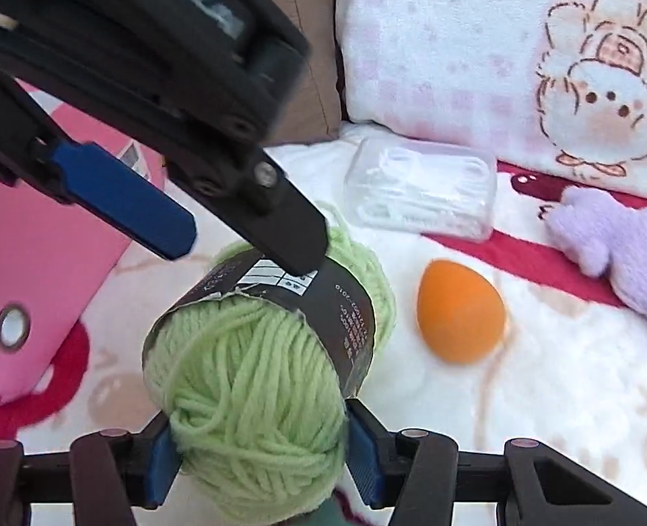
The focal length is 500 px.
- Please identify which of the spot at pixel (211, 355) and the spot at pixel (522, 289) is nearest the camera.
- The spot at pixel (211, 355).
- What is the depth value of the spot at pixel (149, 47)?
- 61 mm.
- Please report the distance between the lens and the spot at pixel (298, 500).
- 112 mm.
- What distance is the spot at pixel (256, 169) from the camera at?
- 99 mm.
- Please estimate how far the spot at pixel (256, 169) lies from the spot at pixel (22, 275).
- 189 mm.
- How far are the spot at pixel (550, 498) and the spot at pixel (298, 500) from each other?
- 60 mm.
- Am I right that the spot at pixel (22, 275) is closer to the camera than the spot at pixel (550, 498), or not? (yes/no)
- No.
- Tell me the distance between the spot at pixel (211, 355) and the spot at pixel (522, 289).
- 195 mm.
